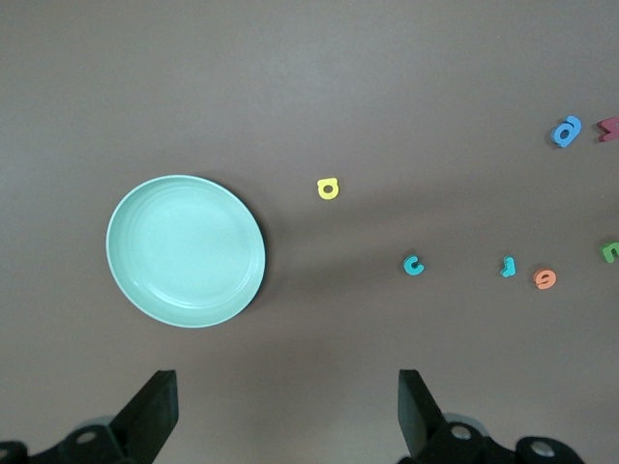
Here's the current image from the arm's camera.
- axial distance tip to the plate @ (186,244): 317 mm.
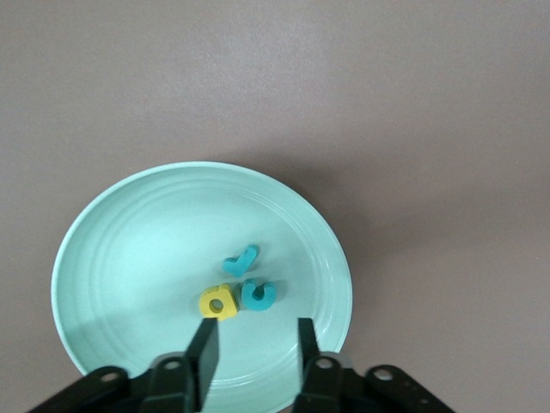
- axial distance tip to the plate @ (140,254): 68 mm.
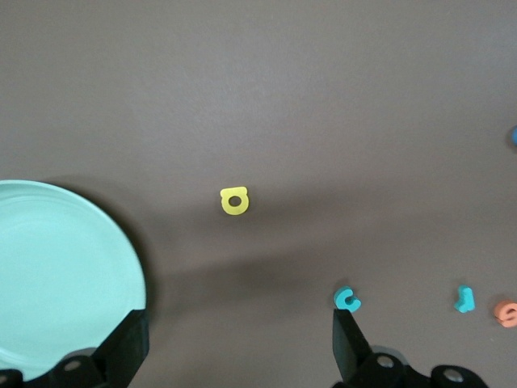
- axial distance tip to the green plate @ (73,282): 118 mm.
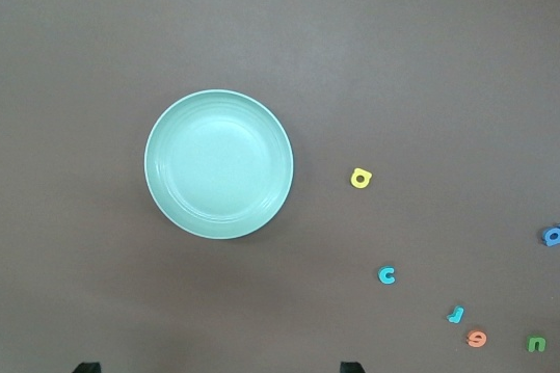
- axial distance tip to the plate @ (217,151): 394 mm.
